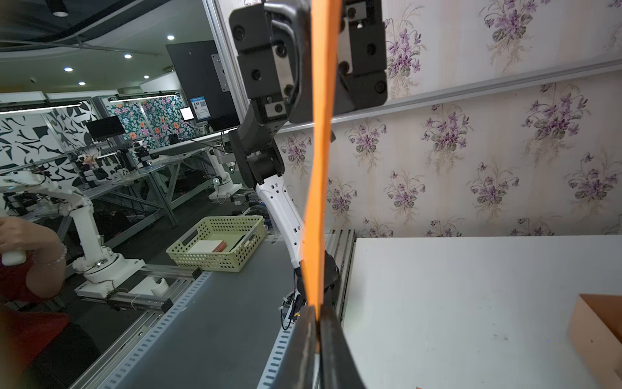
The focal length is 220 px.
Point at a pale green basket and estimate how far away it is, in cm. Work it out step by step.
Position in the image: (251, 231)
Endpoints: (173, 244), (259, 244)
Span in the image = 259 - 173 = 86 px
Actual span: about 31.9 cm
Distance from the camera = focal length * actual span / span in the image = 220 * 31.9 / 86 = 81.6 cm
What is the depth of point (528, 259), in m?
0.540
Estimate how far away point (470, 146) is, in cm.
60.4
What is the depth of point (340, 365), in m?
0.061
